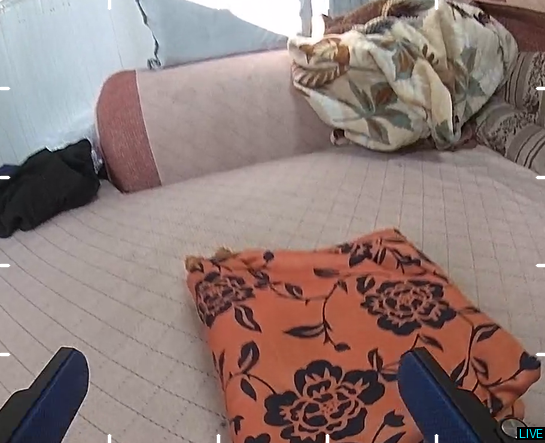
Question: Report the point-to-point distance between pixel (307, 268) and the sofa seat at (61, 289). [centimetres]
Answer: 32.0

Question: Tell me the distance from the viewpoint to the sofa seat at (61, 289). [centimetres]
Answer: 42.4

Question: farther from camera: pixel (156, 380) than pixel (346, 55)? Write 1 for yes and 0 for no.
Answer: 0

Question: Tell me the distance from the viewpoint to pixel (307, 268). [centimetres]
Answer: 36.4

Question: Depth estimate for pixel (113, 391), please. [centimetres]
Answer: 28.9

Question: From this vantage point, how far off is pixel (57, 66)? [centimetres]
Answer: 76.9

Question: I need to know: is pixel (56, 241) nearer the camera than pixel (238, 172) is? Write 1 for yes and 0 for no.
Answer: 1

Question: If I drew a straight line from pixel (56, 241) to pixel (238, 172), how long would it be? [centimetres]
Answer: 35.1

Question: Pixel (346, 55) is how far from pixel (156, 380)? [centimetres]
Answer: 63.3

